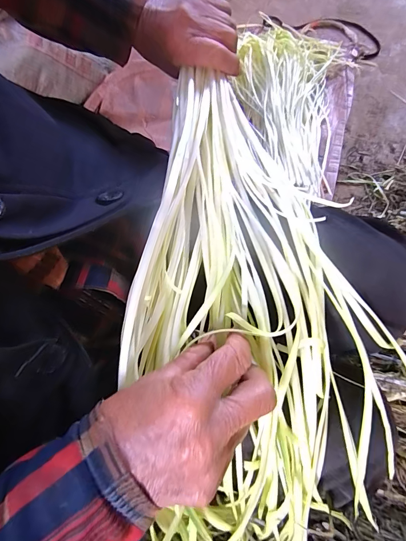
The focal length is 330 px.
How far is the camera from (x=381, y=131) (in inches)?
32.24

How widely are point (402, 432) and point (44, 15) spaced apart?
64.3 cm

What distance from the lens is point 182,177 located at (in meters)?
0.280

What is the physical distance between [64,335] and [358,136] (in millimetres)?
872

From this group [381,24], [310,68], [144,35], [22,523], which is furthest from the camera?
[381,24]

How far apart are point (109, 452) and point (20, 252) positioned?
0.124 metres

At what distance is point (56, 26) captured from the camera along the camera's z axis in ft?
1.072

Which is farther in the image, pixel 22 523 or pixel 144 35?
pixel 144 35

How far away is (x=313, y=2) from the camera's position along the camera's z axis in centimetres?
102.1

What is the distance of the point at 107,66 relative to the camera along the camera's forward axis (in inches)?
35.02

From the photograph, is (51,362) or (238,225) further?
(238,225)

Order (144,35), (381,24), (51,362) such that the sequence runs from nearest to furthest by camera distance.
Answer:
1. (51,362)
2. (144,35)
3. (381,24)

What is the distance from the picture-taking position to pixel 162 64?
33.6 cm

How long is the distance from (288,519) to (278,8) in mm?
1397

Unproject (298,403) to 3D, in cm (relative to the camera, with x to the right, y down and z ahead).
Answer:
(7.5, 9.8, 25.3)

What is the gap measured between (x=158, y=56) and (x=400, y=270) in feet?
1.019

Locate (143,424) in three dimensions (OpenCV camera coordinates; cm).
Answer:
(-3.1, 8.5, 20.1)

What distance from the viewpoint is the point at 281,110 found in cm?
78.9

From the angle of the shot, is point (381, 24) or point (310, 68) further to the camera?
point (381, 24)

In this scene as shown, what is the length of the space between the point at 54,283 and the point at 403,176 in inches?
32.01

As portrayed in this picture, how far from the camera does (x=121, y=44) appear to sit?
1.096 feet

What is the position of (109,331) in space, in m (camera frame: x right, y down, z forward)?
(-0.079, 0.050, 0.306)

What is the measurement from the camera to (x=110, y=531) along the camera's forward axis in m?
0.206
